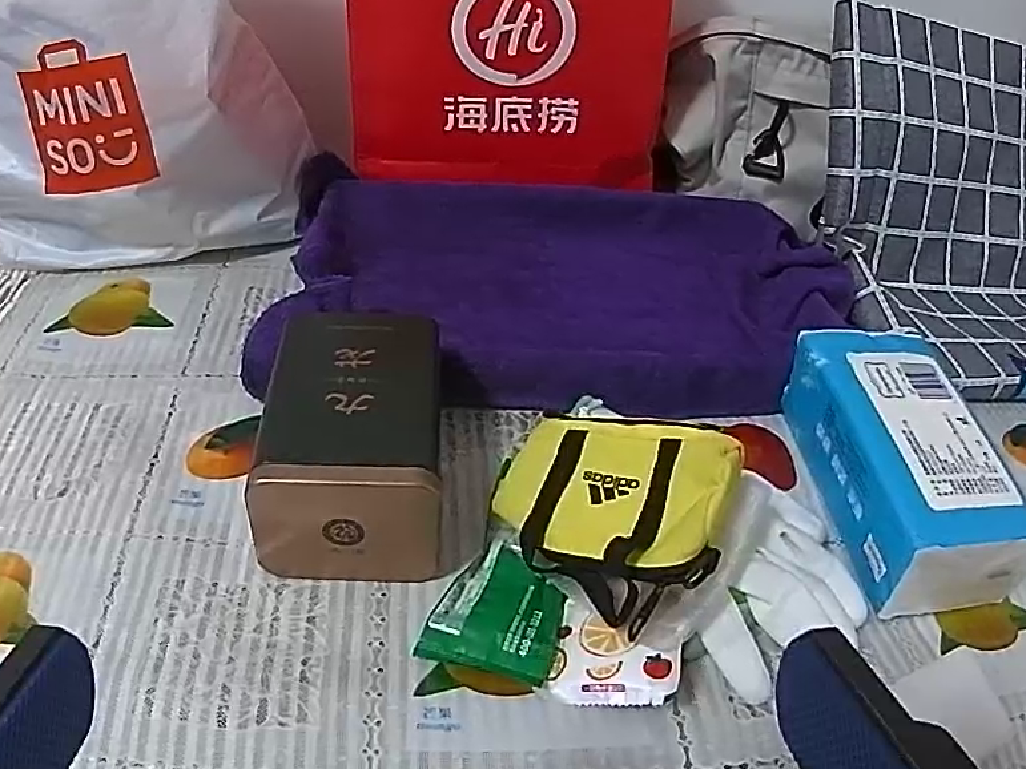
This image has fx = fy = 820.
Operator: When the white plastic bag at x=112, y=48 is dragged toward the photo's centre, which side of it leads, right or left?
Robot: Right.
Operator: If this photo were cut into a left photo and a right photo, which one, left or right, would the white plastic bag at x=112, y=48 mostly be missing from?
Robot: Right.
